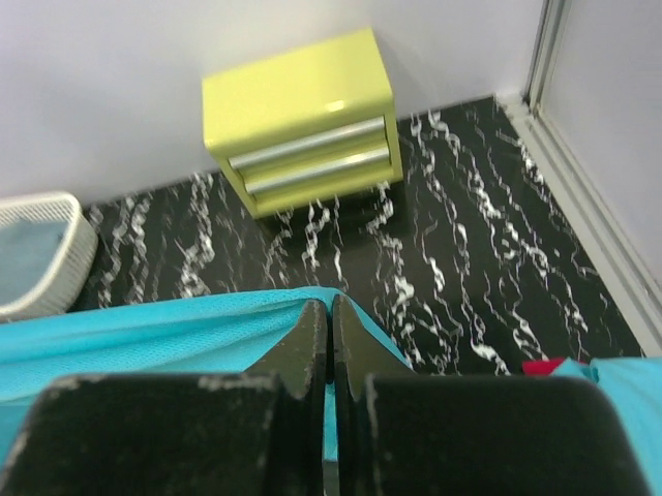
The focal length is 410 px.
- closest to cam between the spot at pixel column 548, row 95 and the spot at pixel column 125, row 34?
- The spot at pixel column 125, row 34 is closest.
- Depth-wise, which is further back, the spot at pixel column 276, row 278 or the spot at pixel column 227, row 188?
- The spot at pixel column 227, row 188 lies farther out.
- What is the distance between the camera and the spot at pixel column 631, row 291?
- Its depth is about 0.534m.
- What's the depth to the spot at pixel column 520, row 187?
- I'd estimate 0.640m.
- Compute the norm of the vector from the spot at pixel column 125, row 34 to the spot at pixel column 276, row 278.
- ~0.420m
